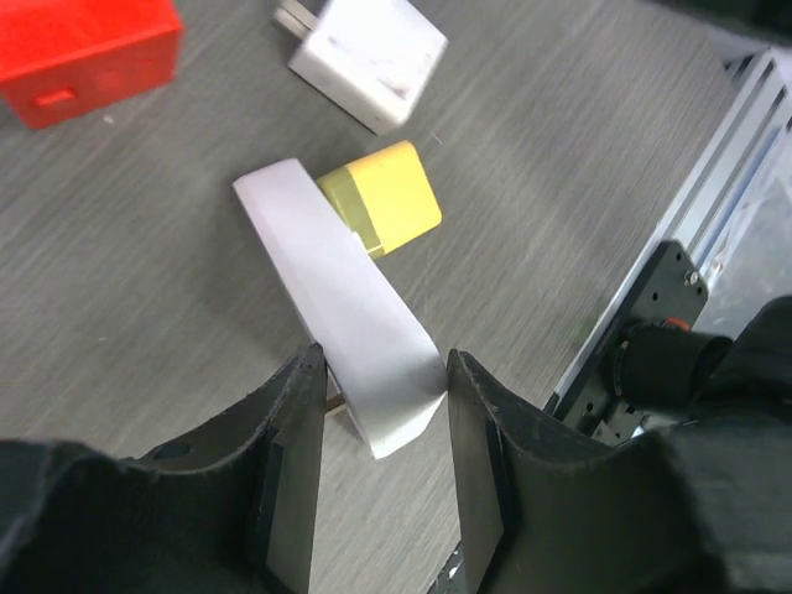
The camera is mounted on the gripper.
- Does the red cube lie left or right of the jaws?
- Left
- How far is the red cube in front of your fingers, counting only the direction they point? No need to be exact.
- Approximately 3 inches
